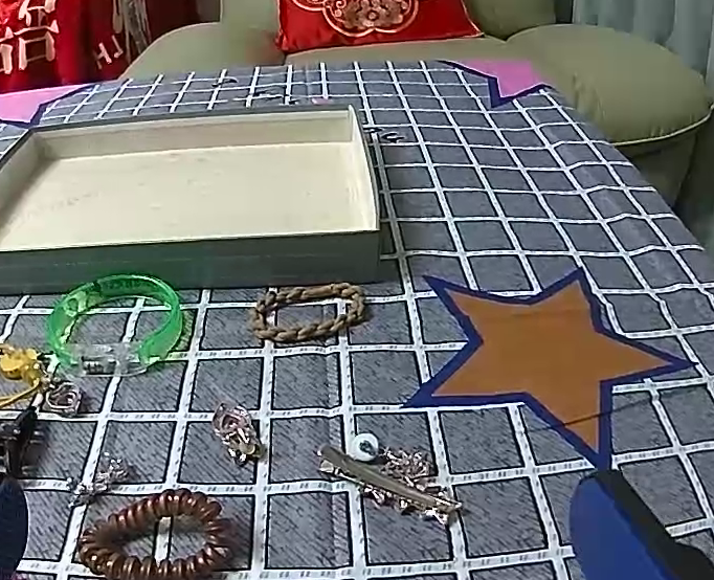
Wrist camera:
(1) Estimate the real-world distance between point (566,343) and point (98,184).
Solution: 36.7 centimetres
(2) Estimate the true distance between point (261,168) and point (92,16).
Solution: 77.5 centimetres
(3) What is the depth value of point (472,107)?
Solution: 63.2 centimetres
(4) What's the range from the camera to point (92,16)?
Solution: 102.7 centimetres
